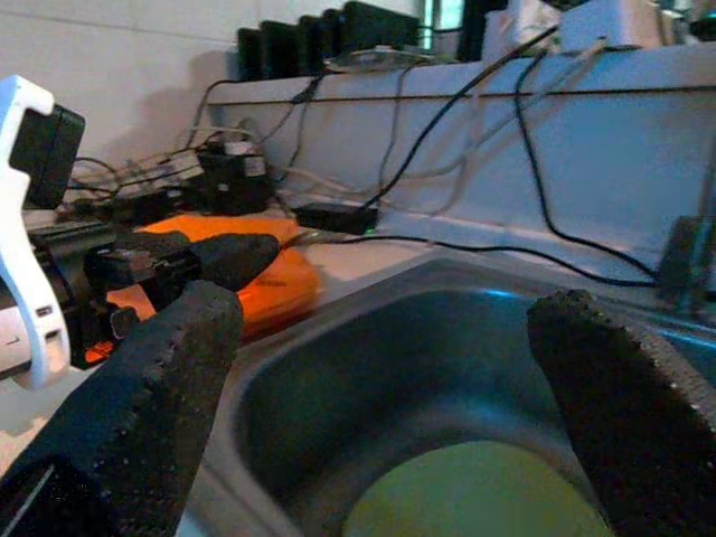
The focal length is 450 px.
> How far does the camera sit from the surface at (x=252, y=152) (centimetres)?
82.1 cm
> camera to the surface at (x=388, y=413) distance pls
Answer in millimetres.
487 mm
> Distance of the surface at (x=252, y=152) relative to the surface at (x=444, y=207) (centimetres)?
39.0 cm
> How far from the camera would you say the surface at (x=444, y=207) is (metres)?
0.626 m
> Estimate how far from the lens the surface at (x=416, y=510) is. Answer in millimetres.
397 mm
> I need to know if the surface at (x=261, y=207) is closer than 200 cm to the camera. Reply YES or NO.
YES
